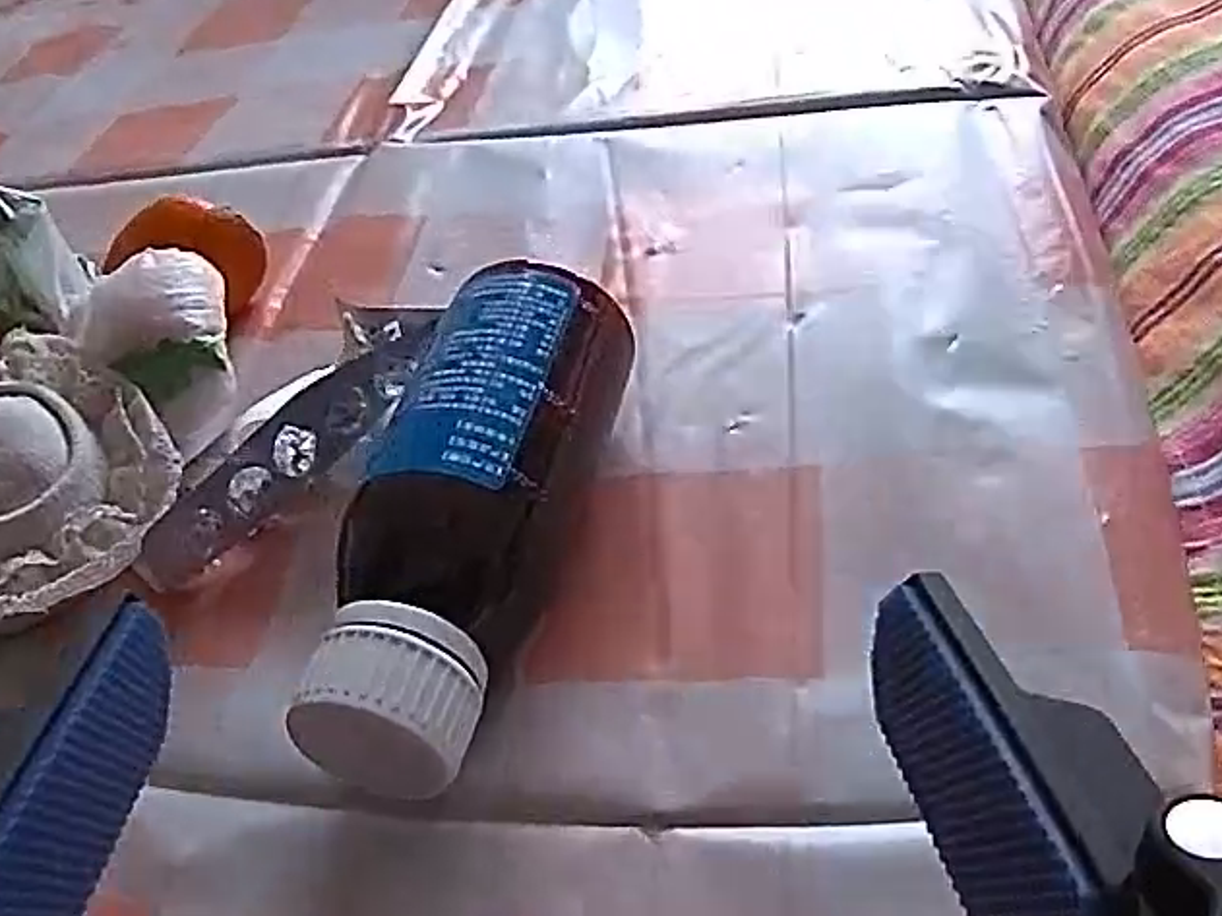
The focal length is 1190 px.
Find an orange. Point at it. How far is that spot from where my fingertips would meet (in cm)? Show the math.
Where the fingertips would meet: at (530, 617), depth: about 12.9 cm
Orange: at (159, 215), depth: about 32.3 cm
Ahead = object depth - fingertip depth = 32.3 - 12.9 = 19.4 cm
Right of the fingertips: about -10.2 cm
Down from the fingertips: about -5.7 cm
Straight-line distance = sqrt(ahead^2 + right^2 + down^2) = sqrt(19.4^2 + (-10.2)^2 + (-5.7)^2) = 22.6 cm
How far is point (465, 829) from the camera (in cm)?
19.0
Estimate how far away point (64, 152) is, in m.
0.47
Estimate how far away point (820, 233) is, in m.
0.31
